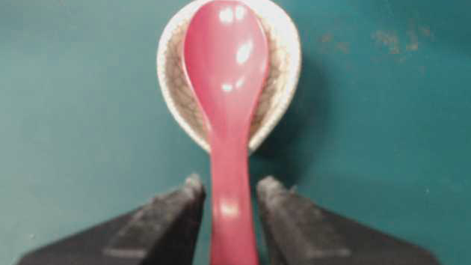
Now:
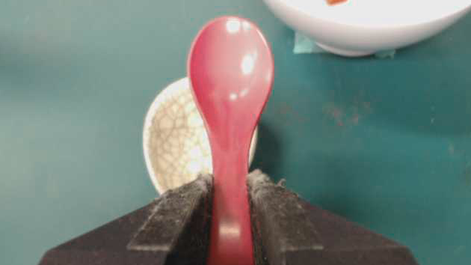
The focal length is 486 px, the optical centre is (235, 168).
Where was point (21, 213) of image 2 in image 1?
[12, 166]
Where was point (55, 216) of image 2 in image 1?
[54, 168]
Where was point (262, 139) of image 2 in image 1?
[302, 72]
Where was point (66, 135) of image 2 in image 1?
[65, 77]
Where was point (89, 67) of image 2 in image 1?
[91, 1]
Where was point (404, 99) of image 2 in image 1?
[470, 21]
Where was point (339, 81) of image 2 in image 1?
[390, 4]
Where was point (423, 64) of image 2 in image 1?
out of view
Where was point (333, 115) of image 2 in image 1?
[386, 42]
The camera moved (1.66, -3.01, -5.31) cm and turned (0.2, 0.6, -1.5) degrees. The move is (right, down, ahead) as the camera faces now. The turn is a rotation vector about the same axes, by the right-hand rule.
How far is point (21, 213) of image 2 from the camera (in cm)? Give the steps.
Same point in image 1: (12, 166)
Lens distortion: small
With the camera's turn undone = (12, 166) rotated by (-0.2, -0.6, 1.5) degrees = (6, 162)
Disparity in y = 162 − 213 = -51 px
Pixels from centre = 162 − 168 = -6 px
Depth = (focal length × move down − pixels from centre × move ahead) ÷ disparity = (486 × (-3.01) − (-6) × (-5.31)) ÷ (-51) = (-1462.86 − 31.86) ÷ (-51) = -1494.72 ÷ (-51) = 29.3 cm
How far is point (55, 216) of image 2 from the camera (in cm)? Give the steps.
Same point in image 1: (54, 168)
Lens distortion: small
With the camera's turn undone = (54, 168) rotated by (-0.2, -0.6, 1.5) degrees = (48, 165)
Disparity in y = 165 − 216 = -51 px
Pixels from centre = 165 − 168 = -3 px
Depth = (focal length × move down − pixels from centre × move ahead) ÷ disparity = (486 × (-3.01) − (-3) × (-5.31)) ÷ (-51) = (-1462.86 − 15.93) ÷ (-51) = -1478.79 ÷ (-51) = 29.0 cm
